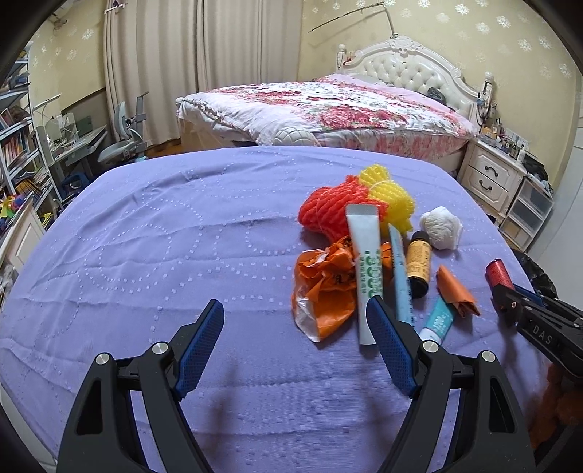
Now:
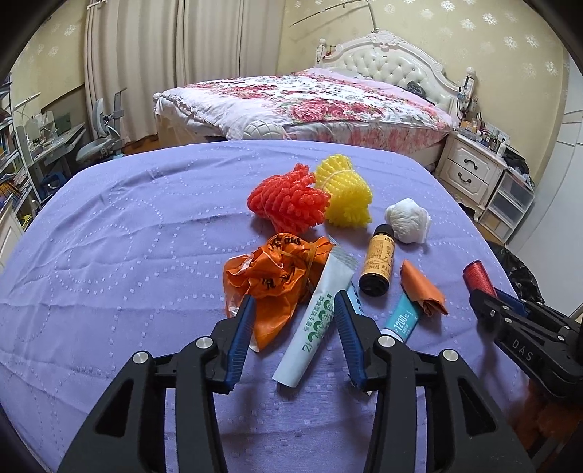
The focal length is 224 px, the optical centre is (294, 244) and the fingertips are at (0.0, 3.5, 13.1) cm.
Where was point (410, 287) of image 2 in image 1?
[445, 291]
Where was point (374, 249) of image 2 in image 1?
[414, 254]
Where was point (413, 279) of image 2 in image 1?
[449, 283]
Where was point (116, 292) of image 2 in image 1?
[155, 292]
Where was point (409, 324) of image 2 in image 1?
[446, 324]
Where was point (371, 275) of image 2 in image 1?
[413, 278]
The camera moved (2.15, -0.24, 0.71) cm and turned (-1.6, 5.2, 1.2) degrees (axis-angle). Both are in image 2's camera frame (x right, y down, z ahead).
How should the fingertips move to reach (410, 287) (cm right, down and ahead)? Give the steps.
In image 1: (445, 291)
Lens distortion: too large to triangulate
Depth ≈ 15.7 cm
Right of the camera ≈ 9.1 cm
Down from the camera ≈ 3.4 cm
Offset = (right, down, depth) − fingertips = (9.1, 3.4, 15.7) − (0.0, 3.5, 13.1) = (9.1, -0.1, 2.6) cm
Between the fingers? no
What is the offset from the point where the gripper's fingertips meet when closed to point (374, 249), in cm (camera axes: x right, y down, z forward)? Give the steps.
In image 1: (414, 254)
Lens distortion: too large to triangulate
Depth ≈ 17.3 cm
Right of the camera ≈ 6.4 cm
Down from the camera ≈ 0.4 cm
Offset = (right, down, depth) − fingertips = (6.4, 0.4, 17.3) − (0.0, 3.5, 13.1) = (6.4, -3.1, 4.2) cm
Between the fingers? no
